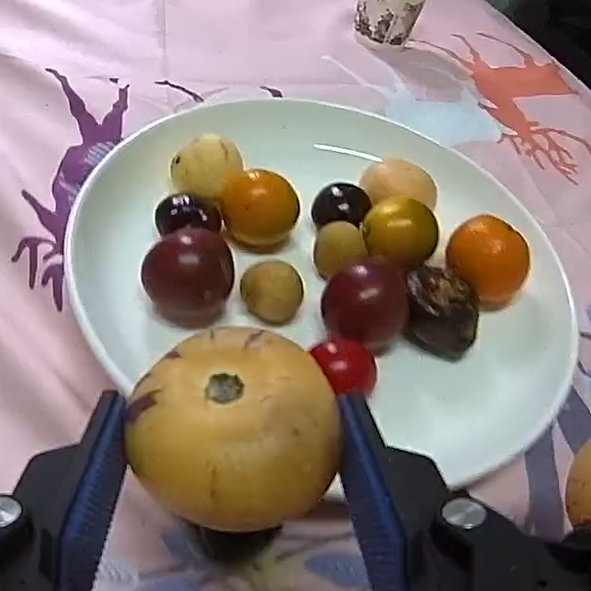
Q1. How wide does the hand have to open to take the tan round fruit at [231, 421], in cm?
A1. It's about 4.3 centimetres across.

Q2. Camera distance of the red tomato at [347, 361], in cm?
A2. The camera is 22.5 centimetres from the red tomato at [347, 361].

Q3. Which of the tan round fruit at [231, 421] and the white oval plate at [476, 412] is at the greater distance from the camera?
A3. I'd go with the white oval plate.

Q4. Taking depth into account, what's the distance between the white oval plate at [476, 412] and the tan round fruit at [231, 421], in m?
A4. Roughly 0.180 metres in a straight line.

